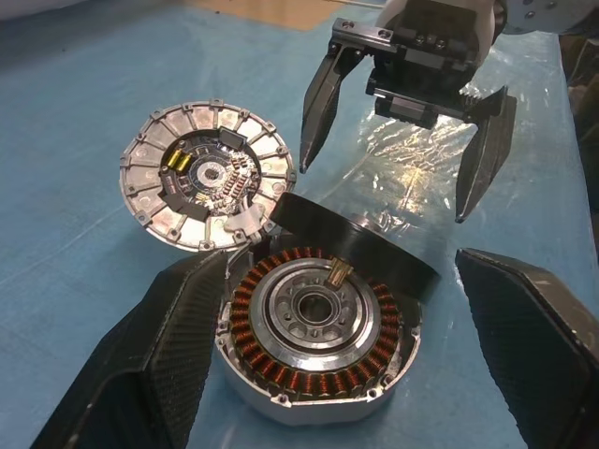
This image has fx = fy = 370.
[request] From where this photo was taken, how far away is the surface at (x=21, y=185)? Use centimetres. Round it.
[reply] The estimated depth of the surface at (x=21, y=185) from the camera is 27 cm.
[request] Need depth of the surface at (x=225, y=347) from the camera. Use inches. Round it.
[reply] The surface at (x=225, y=347) lies at roughly 6 in from the camera.
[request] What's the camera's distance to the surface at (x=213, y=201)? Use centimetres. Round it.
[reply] The estimated depth of the surface at (x=213, y=201) from the camera is 20 cm.
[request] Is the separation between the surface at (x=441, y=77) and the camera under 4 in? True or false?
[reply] false
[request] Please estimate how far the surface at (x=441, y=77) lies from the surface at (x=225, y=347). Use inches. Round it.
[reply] The straight-line distance between the surface at (x=441, y=77) and the surface at (x=225, y=347) is 7 in.
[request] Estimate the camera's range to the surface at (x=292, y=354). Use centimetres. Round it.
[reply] The surface at (x=292, y=354) appears at a camera distance of 15 cm.
